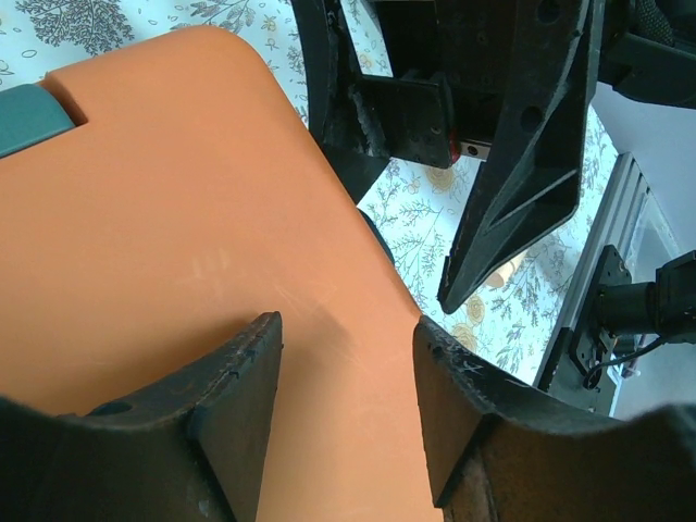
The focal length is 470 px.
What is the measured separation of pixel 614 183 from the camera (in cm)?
70.8

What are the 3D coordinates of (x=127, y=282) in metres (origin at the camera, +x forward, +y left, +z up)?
(0.129, 0.061, -0.006)

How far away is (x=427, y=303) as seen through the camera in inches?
16.51

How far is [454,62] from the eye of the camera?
0.194m

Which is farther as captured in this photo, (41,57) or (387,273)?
(41,57)

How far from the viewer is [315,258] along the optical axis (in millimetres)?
167

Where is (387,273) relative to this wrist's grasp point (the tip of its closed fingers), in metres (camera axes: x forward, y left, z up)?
(0.037, -0.017, 0.015)

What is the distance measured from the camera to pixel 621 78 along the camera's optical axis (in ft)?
0.766

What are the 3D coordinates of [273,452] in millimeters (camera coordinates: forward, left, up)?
(144, 23, -60)

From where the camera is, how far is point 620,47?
0.216m

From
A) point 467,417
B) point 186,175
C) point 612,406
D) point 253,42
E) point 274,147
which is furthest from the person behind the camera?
point 612,406

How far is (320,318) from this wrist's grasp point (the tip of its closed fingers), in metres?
0.017

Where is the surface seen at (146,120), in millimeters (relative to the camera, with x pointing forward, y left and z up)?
(140, 60, 42)

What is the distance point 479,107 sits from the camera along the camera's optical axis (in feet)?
0.710

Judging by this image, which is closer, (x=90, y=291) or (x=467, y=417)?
(x=467, y=417)

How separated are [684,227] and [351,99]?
2.691ft

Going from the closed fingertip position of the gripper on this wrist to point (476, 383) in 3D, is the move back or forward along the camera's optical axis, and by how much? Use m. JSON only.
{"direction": "back", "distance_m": 0.061}

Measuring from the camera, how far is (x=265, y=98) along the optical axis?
16.7 cm

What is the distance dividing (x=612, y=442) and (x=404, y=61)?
0.704 feet

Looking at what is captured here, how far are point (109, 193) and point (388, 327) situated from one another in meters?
0.107

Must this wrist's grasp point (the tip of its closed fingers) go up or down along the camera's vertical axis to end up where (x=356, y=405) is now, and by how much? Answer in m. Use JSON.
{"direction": "down", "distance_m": 0.031}

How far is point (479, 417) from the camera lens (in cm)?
7.1

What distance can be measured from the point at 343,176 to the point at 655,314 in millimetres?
466

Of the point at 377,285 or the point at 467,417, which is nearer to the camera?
the point at 467,417

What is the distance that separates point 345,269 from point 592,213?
0.583 m

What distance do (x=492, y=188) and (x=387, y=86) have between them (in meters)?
0.088

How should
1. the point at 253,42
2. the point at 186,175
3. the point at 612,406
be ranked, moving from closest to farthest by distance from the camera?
the point at 186,175, the point at 253,42, the point at 612,406
